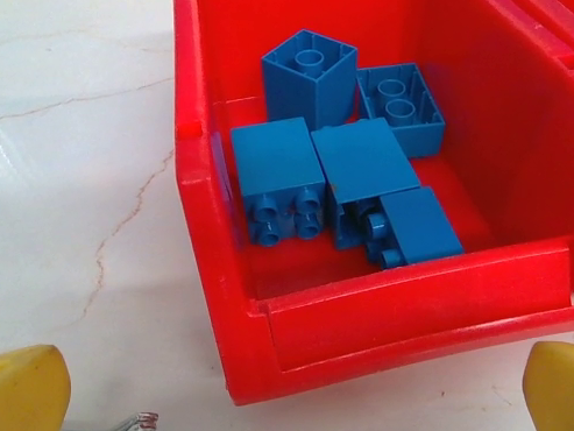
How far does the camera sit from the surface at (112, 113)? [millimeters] 259 millimeters.
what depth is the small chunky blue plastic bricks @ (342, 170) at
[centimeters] 17.1 centimeters.
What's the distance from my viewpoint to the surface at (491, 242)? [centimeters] 18.5 centimeters.
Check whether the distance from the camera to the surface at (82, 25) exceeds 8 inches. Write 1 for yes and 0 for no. 1
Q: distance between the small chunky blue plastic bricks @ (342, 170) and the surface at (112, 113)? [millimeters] 155 millimeters.
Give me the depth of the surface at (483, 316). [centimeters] 13.0 centimeters.
